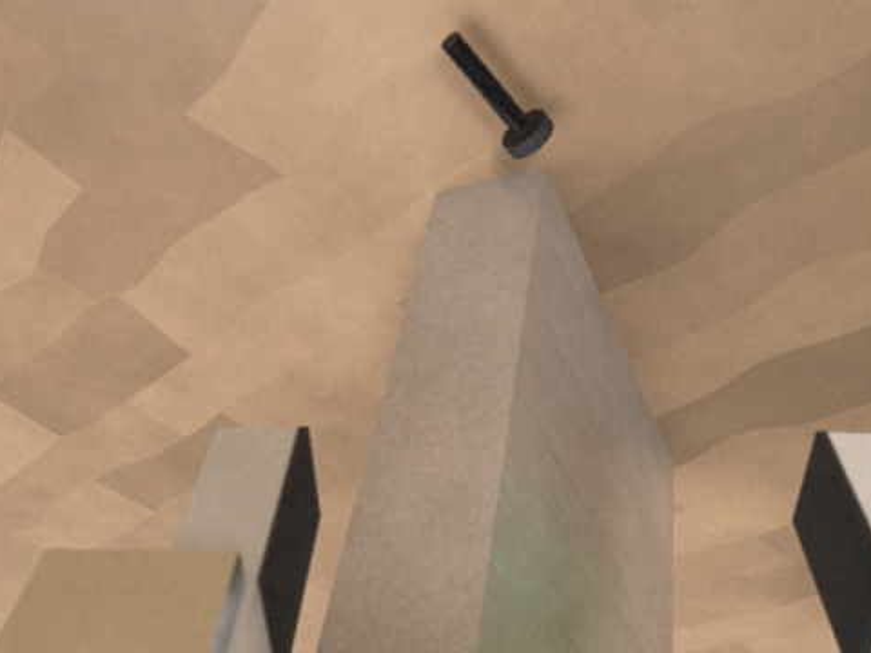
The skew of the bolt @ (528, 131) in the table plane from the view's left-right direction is 50°.
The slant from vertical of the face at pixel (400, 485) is 0°.
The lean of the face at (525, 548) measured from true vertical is 0°.
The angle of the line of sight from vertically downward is 50°.
